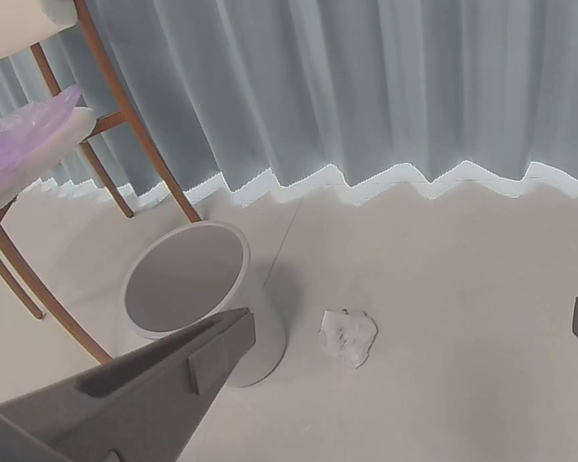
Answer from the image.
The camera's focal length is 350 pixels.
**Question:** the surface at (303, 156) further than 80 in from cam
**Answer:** No

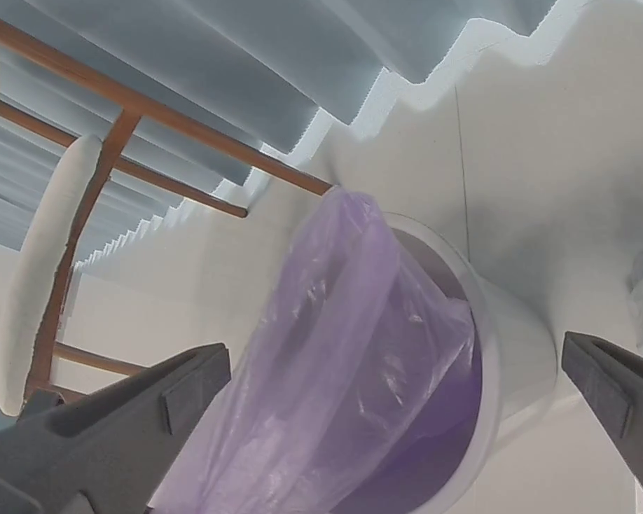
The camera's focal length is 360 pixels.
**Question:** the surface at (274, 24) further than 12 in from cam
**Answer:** Yes

